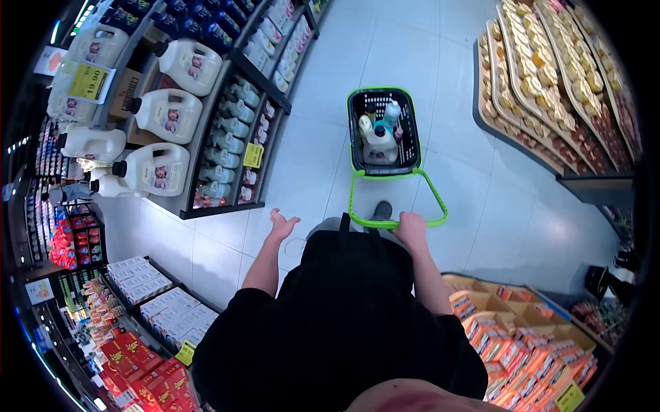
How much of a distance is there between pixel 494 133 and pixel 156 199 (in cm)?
242.1

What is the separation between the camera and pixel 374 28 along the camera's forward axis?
134.9 cm

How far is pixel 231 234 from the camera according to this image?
1759 mm

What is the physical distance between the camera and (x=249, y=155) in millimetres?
1195

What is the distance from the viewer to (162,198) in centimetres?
83.2

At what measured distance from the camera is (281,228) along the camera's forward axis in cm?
64.9

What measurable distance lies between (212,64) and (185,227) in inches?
70.42

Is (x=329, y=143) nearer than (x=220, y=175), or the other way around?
(x=220, y=175)

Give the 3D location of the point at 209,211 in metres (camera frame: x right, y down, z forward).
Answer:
(-0.669, 0.032, 1.083)

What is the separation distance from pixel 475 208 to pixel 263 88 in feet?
5.783

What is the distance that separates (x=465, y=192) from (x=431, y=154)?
40.0cm

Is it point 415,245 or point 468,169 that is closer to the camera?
point 415,245

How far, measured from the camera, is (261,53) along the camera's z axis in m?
0.961

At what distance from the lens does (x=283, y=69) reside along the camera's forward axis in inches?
48.09

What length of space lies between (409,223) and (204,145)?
883 mm

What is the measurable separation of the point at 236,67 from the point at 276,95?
462 millimetres

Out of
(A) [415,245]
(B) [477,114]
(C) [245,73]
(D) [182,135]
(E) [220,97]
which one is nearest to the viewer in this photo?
(A) [415,245]

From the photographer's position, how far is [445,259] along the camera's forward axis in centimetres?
145.9

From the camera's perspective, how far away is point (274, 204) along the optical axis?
1.625 m

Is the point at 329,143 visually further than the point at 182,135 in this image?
Yes

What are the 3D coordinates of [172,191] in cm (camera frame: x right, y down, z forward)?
(-64.6, -6.0, 71.4)

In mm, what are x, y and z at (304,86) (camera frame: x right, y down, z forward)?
(-186, -1001, 1572)

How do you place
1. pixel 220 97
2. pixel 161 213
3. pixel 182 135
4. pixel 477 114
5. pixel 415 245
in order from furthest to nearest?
pixel 161 213 → pixel 477 114 → pixel 220 97 → pixel 182 135 → pixel 415 245
